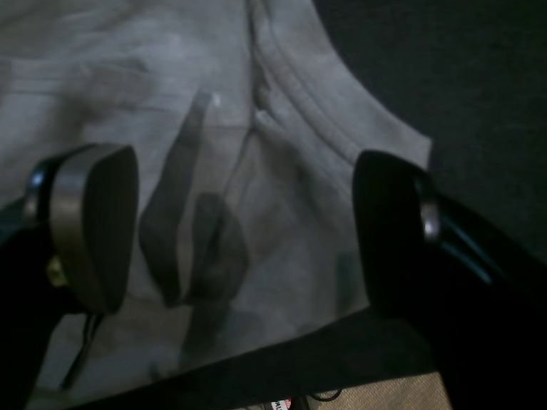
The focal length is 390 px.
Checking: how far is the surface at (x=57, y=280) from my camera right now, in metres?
Around 0.07m.
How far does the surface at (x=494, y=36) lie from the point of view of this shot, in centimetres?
I'd estimate 17cm.
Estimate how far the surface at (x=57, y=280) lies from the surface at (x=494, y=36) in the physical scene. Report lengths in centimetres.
Somewhere around 19cm.
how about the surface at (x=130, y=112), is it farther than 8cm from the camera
yes
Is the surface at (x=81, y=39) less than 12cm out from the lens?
no
